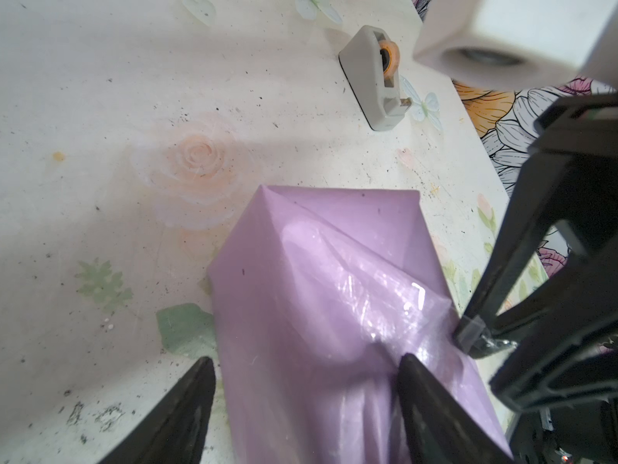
From where the picture was taken, pixel x=186, y=126 is about 21.8 centimeters away.
Relative to the camera, pixel x=220, y=116 sits at a depth of 23.7 centimeters.
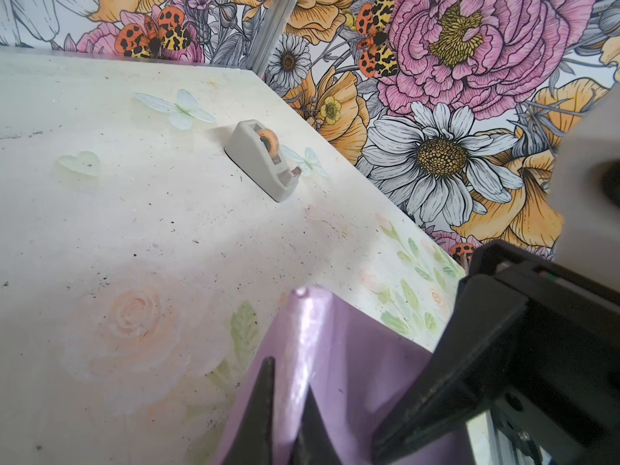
From where the picture was taken, pixel x=593, y=210 is about 8.1 centimeters away.
Relative to the camera, pixel x=5, y=185 sits at a depth of 18.5 centimeters.
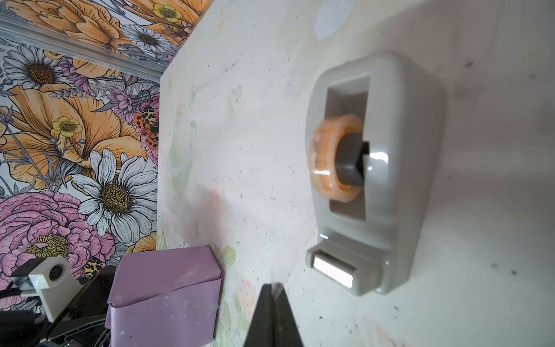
From where the picture was taken, pixel x=231, y=92 is about 28.9 centimeters away.
Relative to the camera, pixel x=475, y=70 sits at a depth of 9.6 centimeters.
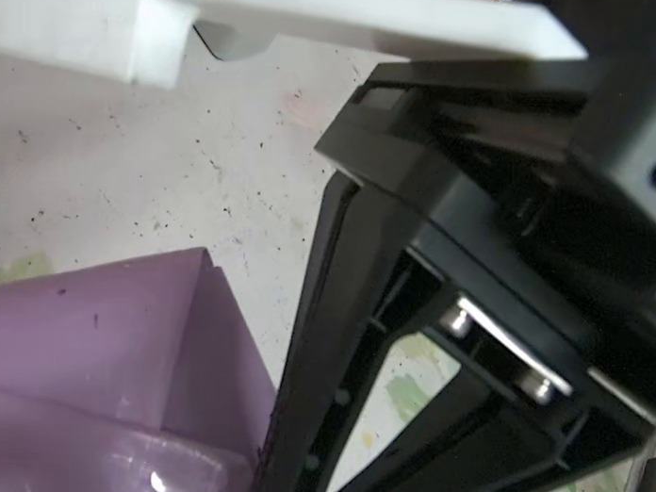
From where the picture was taken, pixel x=193, y=419 is about 13.7 centimeters away.
Relative to the camera, pixel x=80, y=184 sits at a depth of 29.3 centimeters.
